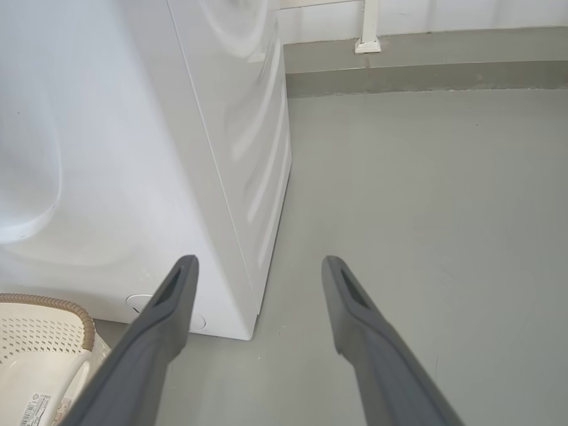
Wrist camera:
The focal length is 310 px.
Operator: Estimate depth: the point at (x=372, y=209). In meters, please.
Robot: 0.565 meters
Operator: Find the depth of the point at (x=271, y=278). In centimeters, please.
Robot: 48.2 centimeters
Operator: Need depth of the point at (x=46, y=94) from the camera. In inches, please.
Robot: 6.5 inches
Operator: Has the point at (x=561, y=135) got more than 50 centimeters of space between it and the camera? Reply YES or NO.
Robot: YES
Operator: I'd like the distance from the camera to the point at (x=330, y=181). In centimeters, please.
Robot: 62.1 centimeters
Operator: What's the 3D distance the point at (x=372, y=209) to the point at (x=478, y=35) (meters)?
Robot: 0.669 meters
